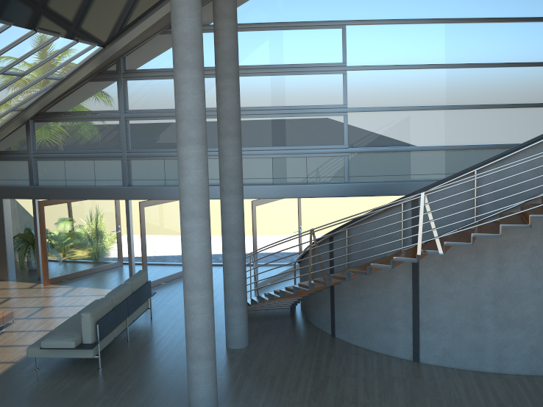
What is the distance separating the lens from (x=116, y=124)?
14905 mm

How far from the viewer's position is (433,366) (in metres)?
9.72

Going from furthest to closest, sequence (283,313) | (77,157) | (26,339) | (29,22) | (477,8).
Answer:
(77,157) > (477,8) > (283,313) > (26,339) > (29,22)

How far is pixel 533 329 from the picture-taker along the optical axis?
9145 millimetres

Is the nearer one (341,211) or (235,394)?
(235,394)

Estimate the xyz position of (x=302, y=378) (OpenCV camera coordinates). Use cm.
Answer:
(46, 253, 952)

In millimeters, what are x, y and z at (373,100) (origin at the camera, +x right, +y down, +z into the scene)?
(2217, -2241, 14033)

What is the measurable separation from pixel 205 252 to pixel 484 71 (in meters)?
8.62

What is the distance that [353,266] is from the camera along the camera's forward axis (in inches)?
416

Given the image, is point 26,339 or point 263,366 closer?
point 263,366

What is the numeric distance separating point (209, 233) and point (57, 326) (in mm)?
5485

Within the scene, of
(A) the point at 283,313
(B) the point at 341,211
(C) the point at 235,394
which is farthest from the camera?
(B) the point at 341,211

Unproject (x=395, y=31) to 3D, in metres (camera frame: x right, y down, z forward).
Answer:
(2.67, -3.71, 13.82)

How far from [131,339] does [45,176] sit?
581cm

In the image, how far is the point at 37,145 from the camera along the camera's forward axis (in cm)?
1556

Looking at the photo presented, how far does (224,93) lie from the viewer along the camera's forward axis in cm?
1027

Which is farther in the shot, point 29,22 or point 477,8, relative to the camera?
point 477,8

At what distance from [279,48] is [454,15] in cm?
385

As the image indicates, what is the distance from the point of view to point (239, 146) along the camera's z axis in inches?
412

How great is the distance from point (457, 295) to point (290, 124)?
614 centimetres

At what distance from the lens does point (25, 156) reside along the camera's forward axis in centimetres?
1562

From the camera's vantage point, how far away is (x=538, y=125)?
46.6ft

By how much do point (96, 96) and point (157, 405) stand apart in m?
8.30
